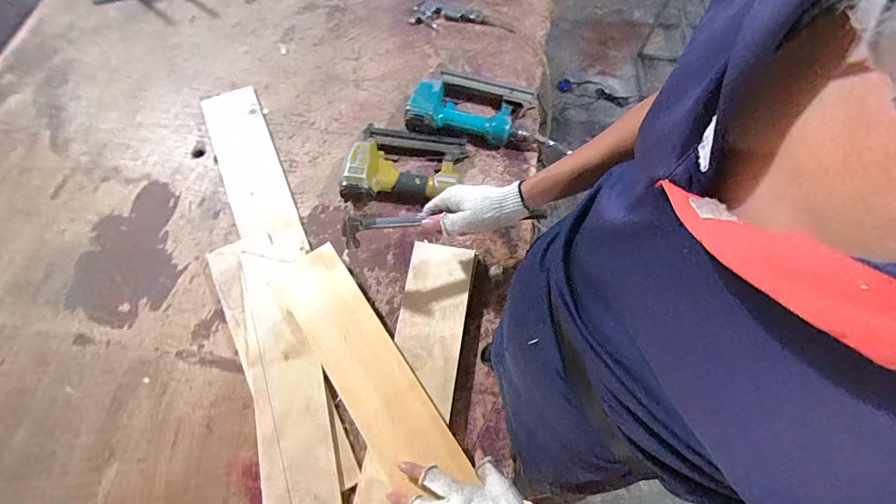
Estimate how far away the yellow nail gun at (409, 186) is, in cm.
71.1
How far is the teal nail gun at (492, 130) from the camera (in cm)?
75.6
